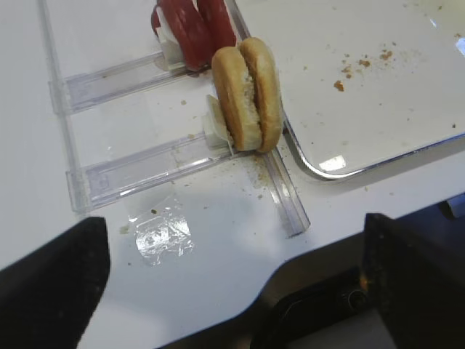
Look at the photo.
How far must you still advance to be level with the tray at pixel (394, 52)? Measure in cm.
27.1 cm
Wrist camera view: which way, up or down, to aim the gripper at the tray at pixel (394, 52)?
up
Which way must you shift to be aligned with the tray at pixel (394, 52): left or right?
right
